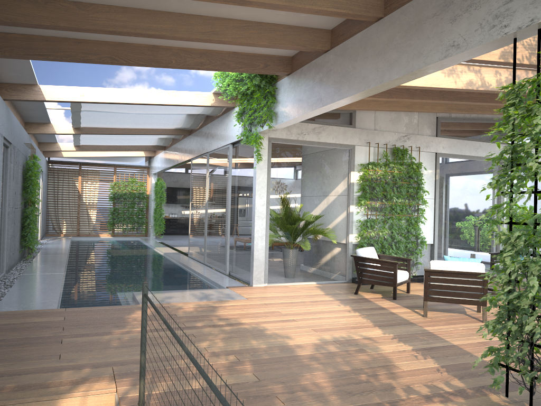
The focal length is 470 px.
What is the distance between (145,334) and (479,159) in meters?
9.32

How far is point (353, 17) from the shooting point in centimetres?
488

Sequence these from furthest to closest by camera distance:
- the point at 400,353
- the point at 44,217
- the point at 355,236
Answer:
the point at 44,217 → the point at 355,236 → the point at 400,353

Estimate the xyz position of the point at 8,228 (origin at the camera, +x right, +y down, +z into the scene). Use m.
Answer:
(-4.98, 0.49, 8.90)

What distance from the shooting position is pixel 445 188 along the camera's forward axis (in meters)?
9.94

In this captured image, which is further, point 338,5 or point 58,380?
point 338,5

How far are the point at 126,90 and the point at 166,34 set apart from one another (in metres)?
3.82

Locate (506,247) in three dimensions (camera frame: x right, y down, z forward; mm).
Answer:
(1714, 324, 3405)

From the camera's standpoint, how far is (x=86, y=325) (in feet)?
17.3

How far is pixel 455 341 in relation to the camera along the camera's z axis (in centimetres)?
508

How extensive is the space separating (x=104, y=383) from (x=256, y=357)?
1.37 metres

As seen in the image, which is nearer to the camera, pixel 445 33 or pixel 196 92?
pixel 445 33

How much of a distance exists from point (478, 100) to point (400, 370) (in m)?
6.02

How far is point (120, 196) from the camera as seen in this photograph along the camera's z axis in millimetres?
20060

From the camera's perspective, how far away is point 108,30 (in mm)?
4962

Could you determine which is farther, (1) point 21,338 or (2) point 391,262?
(2) point 391,262

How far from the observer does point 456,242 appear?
1007 cm

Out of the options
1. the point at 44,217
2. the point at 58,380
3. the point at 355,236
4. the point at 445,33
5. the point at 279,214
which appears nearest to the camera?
the point at 58,380

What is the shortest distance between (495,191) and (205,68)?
24.0 ft

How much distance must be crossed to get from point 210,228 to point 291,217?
3.09 m

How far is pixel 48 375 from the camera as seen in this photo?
374 cm

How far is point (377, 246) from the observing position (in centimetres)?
892

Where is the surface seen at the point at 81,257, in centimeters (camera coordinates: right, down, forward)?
(-513, 147, 1273)
